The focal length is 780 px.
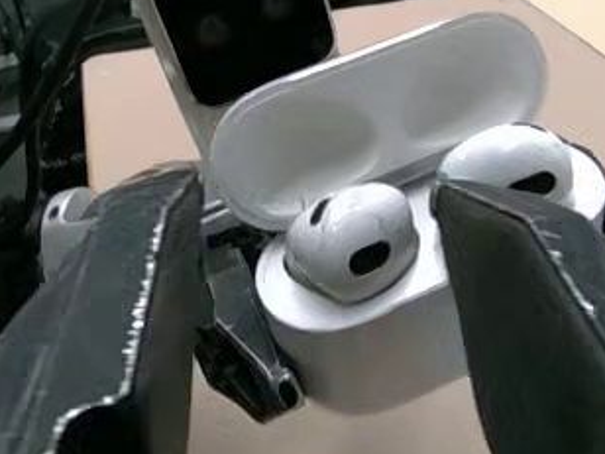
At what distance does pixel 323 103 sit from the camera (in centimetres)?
13.5

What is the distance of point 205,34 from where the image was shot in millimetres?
184

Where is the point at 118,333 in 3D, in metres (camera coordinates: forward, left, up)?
(0.062, 0.015, -0.008)

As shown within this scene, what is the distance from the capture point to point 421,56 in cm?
13.6

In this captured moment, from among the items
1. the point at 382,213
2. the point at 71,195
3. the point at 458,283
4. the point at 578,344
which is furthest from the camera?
the point at 71,195

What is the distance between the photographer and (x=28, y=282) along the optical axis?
0.310m

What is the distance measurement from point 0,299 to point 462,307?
0.260 m

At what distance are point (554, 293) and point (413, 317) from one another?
0.160 feet

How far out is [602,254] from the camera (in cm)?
7.4

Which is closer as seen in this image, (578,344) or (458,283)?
(578,344)

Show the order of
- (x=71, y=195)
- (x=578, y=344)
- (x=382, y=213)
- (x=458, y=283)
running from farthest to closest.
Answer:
(x=71, y=195) > (x=382, y=213) > (x=458, y=283) > (x=578, y=344)

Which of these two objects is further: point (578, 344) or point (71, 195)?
point (71, 195)

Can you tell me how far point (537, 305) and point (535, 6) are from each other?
2.156 feet

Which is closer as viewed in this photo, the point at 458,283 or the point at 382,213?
the point at 458,283

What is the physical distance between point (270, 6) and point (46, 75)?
9.4cm

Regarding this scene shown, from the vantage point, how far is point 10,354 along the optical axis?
62 millimetres

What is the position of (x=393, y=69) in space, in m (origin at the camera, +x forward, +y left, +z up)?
(0.137, -0.016, 0.028)

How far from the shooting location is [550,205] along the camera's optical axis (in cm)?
8.1

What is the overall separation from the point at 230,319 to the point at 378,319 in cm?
3.2

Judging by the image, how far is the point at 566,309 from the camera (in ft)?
0.225

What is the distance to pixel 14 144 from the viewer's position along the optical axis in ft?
0.890

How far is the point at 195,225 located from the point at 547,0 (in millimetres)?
670

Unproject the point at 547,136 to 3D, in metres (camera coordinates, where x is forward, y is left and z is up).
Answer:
(0.126, -0.039, 0.015)
